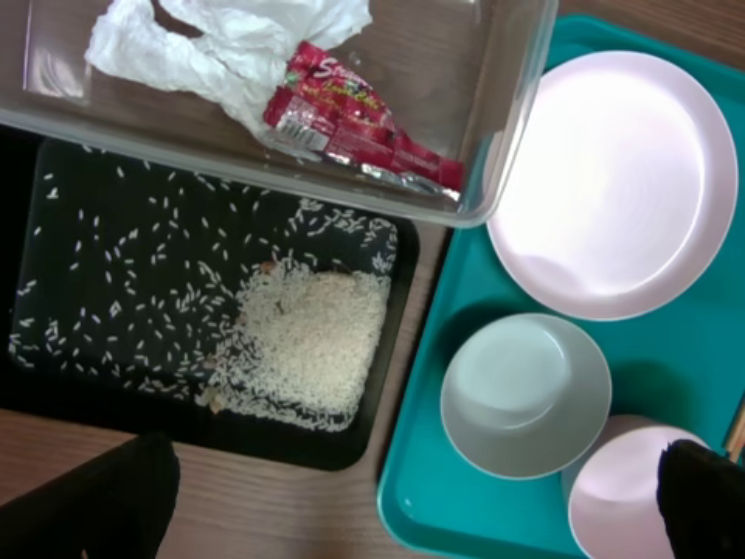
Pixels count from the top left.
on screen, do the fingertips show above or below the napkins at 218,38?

Below.

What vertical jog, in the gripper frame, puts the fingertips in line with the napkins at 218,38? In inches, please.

Up: 2.8 in.

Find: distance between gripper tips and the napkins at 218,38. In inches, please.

About 11.5 in.

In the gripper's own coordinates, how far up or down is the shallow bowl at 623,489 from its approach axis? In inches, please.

Down: 9.9 in.

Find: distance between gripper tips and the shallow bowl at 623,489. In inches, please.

About 14.4 in.

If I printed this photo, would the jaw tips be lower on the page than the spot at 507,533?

No.

